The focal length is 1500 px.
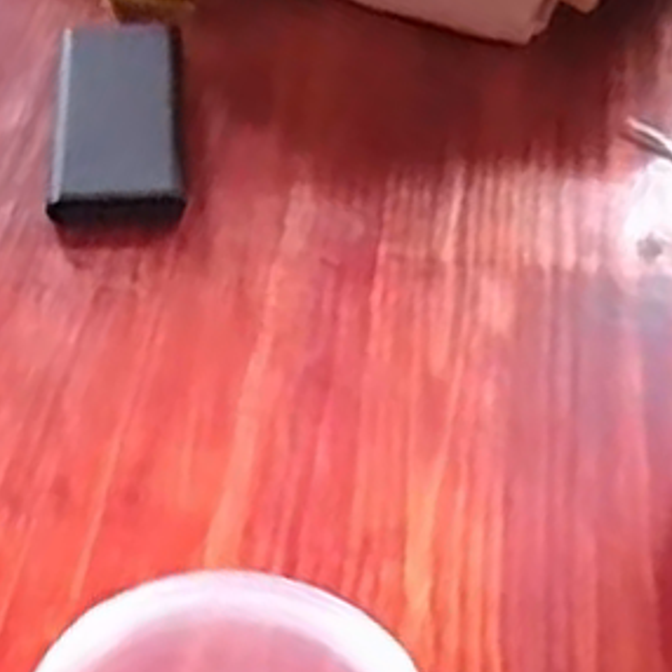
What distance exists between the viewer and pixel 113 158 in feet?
2.314

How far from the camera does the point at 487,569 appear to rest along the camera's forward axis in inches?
22.01

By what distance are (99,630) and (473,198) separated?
13.50 inches

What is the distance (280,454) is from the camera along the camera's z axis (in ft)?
1.937

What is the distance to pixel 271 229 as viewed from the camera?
2.259 feet

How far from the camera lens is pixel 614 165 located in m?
0.736

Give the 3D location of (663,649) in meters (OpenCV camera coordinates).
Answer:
(0.114, 0.109, 0.540)

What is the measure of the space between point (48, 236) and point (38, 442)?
0.125 metres

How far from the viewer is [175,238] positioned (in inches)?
26.83

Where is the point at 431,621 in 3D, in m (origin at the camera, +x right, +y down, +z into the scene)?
(0.033, 0.100, 0.541)

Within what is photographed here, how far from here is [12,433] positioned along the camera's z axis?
594 millimetres

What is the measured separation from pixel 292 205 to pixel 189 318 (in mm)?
89

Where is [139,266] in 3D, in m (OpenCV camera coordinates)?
(-0.088, -0.031, 0.668)

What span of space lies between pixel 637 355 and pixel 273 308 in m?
0.155

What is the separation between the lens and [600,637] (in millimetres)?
542

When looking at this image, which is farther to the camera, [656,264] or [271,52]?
[271,52]

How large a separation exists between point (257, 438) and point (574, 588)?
13.3cm

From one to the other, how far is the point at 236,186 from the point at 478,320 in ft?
0.458

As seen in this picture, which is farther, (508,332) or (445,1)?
(445,1)

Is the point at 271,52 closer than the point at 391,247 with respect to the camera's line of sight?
No

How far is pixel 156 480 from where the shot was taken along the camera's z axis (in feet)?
1.902
